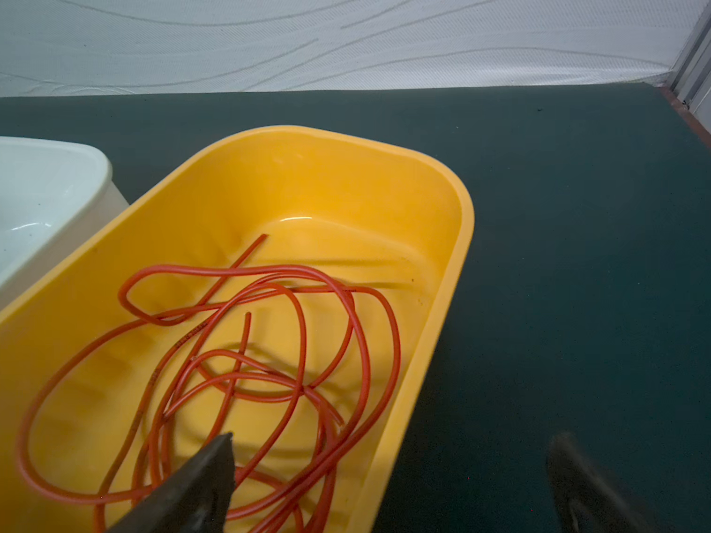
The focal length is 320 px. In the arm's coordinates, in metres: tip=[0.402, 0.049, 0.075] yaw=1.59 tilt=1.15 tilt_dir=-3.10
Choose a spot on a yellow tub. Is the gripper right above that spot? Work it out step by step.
Yellow tub: pixel (325, 160)
Going straight down, the gripper lands at: (387, 451)
Error right in the picture ≈ -0.039 m
Error up in the picture ≈ 0.156 m
Picture right, in the arm's axes = (cos(yaw), sin(yaw)) = (cos(1.59), sin(1.59)) = (-0.019, 1.000)
Picture up, in the arm's axes = (-sin(yaw), cos(yaw)) = (-1.000, -0.019)
Move = error right · picture right + error up · picture up = -0.039 · (-0.019, 1.000) + 0.156 · (-1.000, -0.019) = (-0.155, -0.042) m
Target = tip + move = (0.402, 0.049) + (-0.155, -0.042) = (0.247, 0.007) m
Length of the move = √((-0.155)² + (-0.042)²) = 0.161 m
Lined up (within 0.02 m)? 0.161 ≥ 0.02, so no
